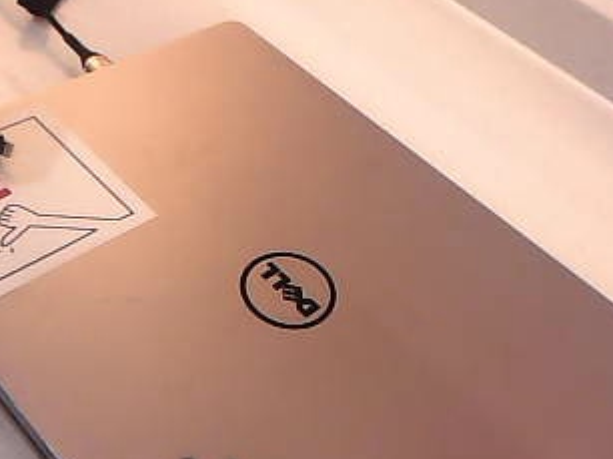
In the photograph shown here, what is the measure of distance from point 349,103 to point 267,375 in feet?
0.67

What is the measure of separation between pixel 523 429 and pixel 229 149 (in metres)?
0.18

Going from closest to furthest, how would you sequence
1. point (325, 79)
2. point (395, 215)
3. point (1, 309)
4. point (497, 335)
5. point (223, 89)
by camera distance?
point (1, 309) < point (497, 335) < point (395, 215) < point (223, 89) < point (325, 79)

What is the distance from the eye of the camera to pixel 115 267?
14.65 inches

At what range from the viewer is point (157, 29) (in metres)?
0.52

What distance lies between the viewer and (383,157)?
0.45 meters

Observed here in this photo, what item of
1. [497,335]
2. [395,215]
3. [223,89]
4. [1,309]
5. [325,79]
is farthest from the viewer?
[325,79]

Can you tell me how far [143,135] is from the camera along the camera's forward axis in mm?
428

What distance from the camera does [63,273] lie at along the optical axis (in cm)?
36.5

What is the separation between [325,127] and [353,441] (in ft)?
0.57

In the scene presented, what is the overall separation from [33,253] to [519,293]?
207 millimetres

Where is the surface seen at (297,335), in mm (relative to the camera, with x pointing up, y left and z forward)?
(-42, 4, 365)

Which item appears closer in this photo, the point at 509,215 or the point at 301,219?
the point at 301,219

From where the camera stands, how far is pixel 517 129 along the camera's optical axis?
518mm

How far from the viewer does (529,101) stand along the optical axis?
1.767ft

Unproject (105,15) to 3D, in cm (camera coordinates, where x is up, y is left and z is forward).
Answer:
(12.5, 11.7, 52.2)

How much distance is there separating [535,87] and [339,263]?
223mm

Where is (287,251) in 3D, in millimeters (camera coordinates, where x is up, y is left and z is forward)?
(-9, 8, 395)

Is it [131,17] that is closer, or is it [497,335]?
[497,335]

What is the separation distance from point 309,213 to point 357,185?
32 millimetres

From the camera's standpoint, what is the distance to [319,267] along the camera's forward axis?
1.287 ft

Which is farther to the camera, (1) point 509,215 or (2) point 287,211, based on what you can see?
(1) point 509,215

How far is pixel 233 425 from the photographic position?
334 mm
